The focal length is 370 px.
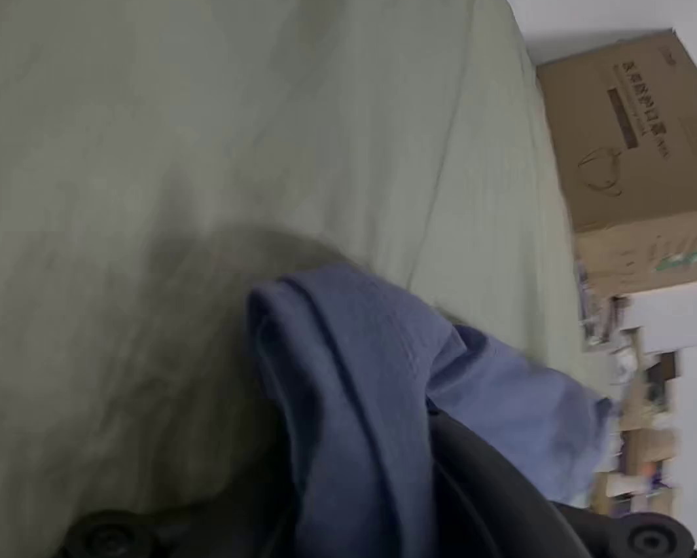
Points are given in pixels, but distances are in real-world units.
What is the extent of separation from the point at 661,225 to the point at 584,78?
496mm

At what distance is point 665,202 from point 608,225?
0.15 metres

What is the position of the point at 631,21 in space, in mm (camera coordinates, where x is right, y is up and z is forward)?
(801, 714, 666)

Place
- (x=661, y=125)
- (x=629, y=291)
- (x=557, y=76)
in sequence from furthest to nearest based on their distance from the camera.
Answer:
(x=629, y=291), (x=557, y=76), (x=661, y=125)

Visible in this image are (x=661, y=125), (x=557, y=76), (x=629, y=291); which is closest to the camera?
(x=661, y=125)

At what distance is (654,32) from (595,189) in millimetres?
608

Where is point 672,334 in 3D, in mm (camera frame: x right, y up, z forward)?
(2455, -518, 2120)

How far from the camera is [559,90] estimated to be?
2.764ft

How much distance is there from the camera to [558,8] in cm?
71.4

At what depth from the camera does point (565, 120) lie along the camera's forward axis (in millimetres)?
807

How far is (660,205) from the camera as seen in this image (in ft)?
1.99

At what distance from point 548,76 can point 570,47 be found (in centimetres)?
12.8

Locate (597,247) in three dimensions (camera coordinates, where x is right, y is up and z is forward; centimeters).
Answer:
(59.1, 6.1, 75.1)

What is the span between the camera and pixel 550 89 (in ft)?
2.83

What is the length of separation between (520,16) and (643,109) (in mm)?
425

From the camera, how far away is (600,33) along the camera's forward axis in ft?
2.44

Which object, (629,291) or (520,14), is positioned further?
(629,291)

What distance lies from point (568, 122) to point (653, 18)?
464mm

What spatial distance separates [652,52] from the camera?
0.67 meters

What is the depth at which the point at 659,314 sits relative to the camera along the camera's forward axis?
216.3 centimetres

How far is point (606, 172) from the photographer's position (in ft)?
2.31

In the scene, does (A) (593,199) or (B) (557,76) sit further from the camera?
(B) (557,76)

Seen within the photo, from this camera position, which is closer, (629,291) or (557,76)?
(557,76)
